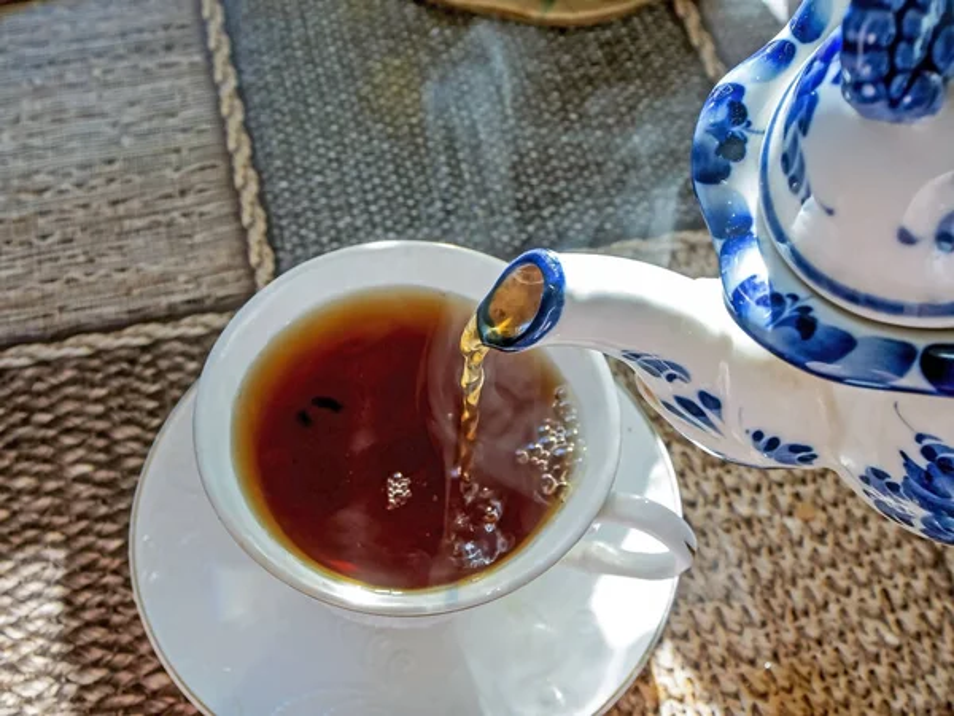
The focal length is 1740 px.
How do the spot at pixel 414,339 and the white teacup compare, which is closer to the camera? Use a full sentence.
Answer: Of the spot at pixel 414,339 and the white teacup, the shallower in depth is the white teacup.
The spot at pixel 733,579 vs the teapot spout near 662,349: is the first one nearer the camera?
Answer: Nope.
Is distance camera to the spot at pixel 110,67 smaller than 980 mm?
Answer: Yep.
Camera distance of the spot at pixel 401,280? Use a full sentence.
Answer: The spot at pixel 401,280 is at a depth of 426 mm.
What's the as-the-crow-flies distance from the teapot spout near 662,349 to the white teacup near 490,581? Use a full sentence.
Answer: As the crow flies, the teapot spout near 662,349 to the white teacup near 490,581 is 76 mm.
